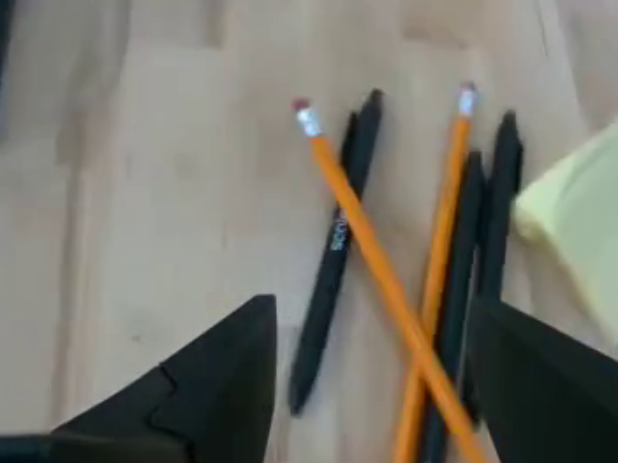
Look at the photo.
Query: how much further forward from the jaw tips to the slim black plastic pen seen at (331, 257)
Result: 122 mm.
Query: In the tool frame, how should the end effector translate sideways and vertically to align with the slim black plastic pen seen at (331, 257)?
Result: Left 7 mm / down 41 mm.
